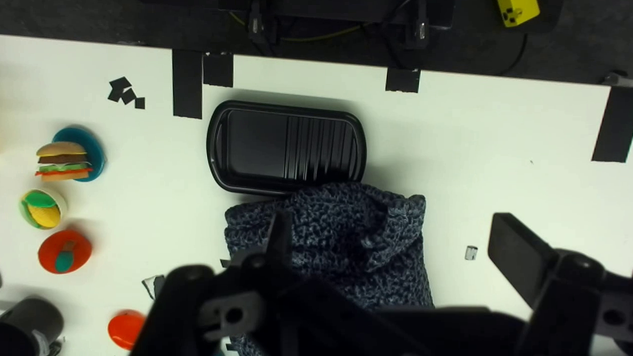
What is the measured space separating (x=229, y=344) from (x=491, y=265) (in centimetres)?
53.8

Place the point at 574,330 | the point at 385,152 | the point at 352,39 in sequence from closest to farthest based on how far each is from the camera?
the point at 574,330 < the point at 385,152 < the point at 352,39

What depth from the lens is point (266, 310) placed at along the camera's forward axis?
0.352 ft

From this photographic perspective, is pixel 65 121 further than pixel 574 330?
Yes

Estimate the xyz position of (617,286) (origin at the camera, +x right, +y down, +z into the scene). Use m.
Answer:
(0.091, 0.033, 0.111)

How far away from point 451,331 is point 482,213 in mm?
581

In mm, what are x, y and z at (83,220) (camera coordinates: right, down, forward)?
(-455, 83, 720)

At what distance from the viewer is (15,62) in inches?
24.74

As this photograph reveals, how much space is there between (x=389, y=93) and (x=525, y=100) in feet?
0.66

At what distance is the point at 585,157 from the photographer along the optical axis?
56.6 centimetres

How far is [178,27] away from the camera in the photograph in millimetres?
1411

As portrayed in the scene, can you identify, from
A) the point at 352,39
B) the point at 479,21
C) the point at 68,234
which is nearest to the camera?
the point at 479,21

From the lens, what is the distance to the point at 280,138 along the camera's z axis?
60.4cm

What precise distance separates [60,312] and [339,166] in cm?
71.0

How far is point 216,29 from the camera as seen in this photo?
139.4 cm

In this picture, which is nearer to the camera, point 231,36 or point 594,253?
point 594,253

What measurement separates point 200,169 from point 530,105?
54.6 cm

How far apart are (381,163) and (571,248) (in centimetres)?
35.1

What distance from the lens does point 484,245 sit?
2.080 feet

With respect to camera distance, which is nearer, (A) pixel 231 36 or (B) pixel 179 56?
(B) pixel 179 56

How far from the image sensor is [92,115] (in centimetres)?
64.3

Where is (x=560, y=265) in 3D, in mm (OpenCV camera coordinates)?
(75, 27, 113)

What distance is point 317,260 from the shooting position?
0.54 meters
